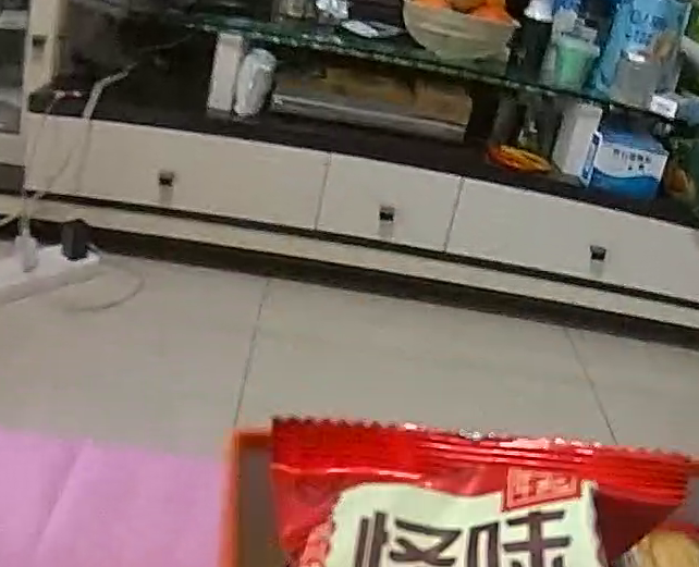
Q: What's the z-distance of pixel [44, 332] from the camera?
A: The depth is 4 ft.
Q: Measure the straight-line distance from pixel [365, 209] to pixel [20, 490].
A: That's roughly 4 ft.
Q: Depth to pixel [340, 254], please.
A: It's about 5 ft away.
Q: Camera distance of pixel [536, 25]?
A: Roughly 5 ft.
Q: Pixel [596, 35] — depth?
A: I'd say 5 ft.
